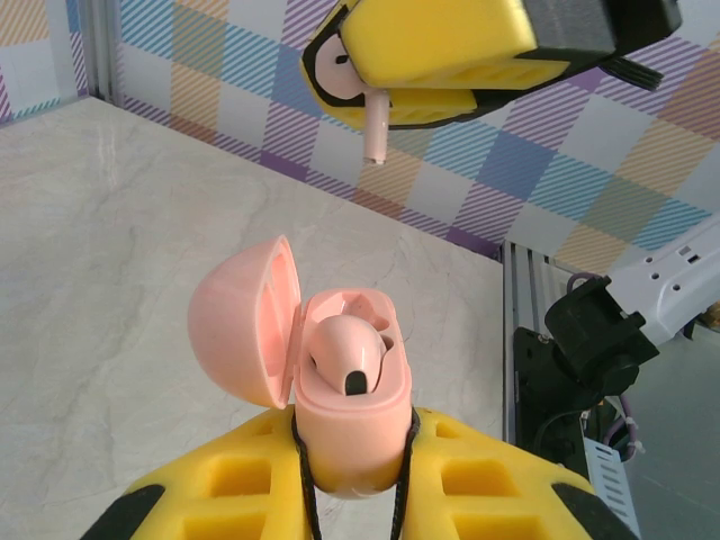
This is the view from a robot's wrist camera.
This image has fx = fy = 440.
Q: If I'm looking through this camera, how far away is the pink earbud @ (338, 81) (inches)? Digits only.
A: 4.3
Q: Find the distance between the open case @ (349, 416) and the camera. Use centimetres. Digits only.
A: 6.5
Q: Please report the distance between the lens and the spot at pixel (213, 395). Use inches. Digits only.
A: 15.1
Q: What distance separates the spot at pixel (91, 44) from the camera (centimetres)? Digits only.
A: 70.0
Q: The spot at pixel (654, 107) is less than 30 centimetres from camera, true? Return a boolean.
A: false
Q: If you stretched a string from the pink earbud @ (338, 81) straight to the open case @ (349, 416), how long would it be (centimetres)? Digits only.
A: 8.2
